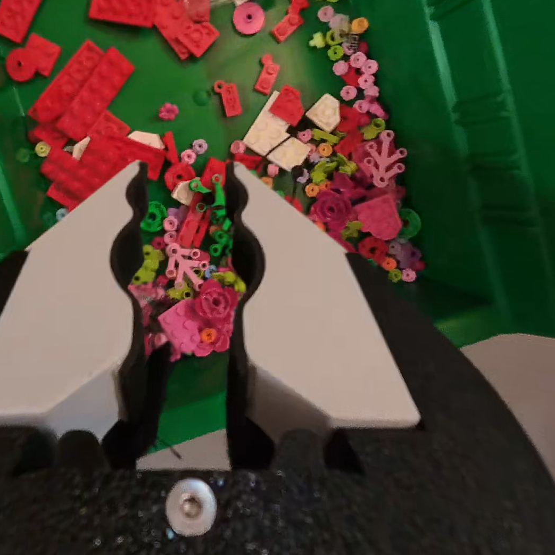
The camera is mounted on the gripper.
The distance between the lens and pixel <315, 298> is 9 cm.
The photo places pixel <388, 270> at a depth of 26 cm.
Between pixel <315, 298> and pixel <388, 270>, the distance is 18 cm.
